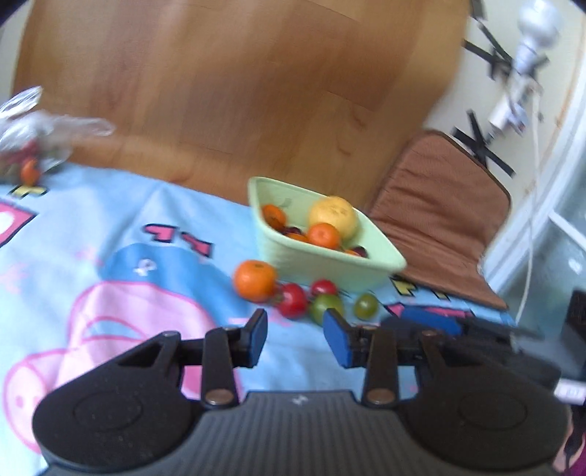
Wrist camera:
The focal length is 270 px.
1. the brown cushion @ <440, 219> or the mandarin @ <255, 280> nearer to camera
the mandarin
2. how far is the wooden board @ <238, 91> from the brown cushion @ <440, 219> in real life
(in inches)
17.0 in
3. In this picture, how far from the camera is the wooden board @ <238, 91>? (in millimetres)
328 mm
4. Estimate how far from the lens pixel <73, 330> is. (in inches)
5.0 in
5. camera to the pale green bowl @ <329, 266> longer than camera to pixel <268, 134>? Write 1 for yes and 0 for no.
0
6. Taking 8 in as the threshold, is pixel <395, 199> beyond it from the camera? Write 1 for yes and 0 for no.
1
